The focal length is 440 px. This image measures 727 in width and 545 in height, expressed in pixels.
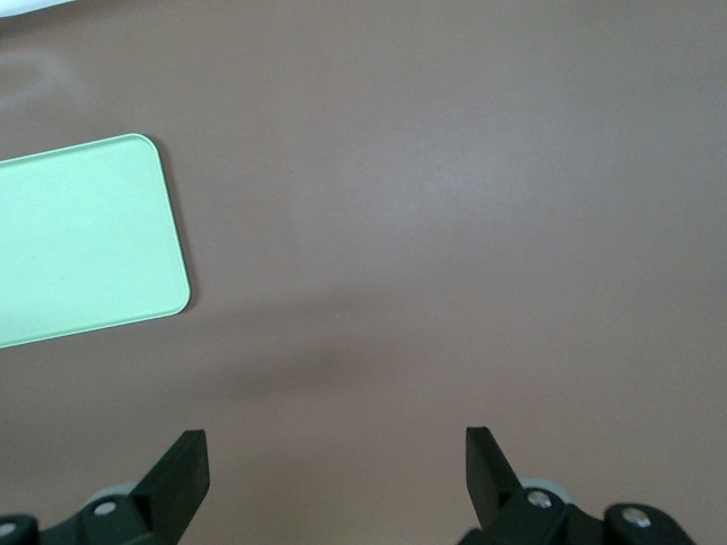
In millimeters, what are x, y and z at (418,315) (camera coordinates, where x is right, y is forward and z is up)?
(76, 639, -59)

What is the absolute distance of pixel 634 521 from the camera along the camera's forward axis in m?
0.092

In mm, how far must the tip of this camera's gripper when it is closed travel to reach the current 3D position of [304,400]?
519

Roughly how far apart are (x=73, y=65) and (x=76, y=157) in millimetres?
129

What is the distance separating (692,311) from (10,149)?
3.331ft

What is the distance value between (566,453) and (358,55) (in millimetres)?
652

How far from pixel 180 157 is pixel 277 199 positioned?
0.154m

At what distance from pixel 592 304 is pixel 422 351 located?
25.3 cm

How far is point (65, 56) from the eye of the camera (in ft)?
2.039

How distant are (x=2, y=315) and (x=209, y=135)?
0.418 meters

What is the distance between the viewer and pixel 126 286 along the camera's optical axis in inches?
25.52

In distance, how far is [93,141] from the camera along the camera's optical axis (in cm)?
62.9

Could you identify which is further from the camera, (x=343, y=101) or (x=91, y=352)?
(x=91, y=352)

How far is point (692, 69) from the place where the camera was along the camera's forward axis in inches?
23.23

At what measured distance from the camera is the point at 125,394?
670 mm

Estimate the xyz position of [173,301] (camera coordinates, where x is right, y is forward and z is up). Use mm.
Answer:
(-286, 648, -40)

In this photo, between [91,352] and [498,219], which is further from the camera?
[91,352]

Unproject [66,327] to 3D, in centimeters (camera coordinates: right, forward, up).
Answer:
(-45.3, 65.8, -8.0)

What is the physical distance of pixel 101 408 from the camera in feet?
2.211

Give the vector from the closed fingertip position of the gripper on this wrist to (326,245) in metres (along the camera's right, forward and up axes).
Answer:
(-0.046, 0.471, 0.101)

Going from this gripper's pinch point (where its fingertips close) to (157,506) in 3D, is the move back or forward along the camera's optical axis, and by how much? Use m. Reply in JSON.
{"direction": "back", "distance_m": 0.050}

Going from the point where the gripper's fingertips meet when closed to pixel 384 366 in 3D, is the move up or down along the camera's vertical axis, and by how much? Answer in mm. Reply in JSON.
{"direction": "down", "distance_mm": 76}

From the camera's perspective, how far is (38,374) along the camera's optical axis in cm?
67.2

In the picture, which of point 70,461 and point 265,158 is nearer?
point 265,158

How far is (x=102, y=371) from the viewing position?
2.191 feet
